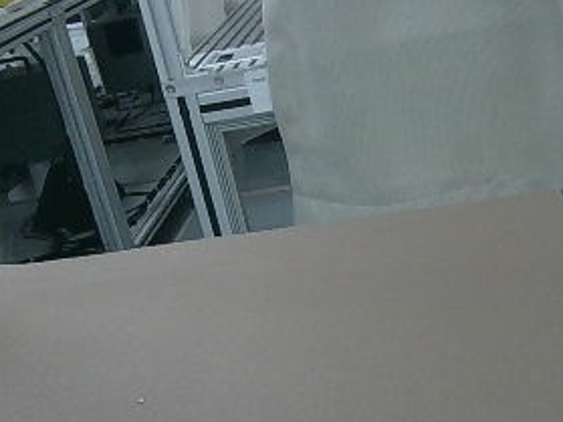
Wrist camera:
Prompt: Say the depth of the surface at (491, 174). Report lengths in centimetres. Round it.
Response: 107 cm.

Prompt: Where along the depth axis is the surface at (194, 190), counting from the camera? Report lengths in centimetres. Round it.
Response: 117 cm.

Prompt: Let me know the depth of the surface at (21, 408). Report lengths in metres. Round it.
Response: 0.41 m.

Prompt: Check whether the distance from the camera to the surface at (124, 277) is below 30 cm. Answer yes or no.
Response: No.

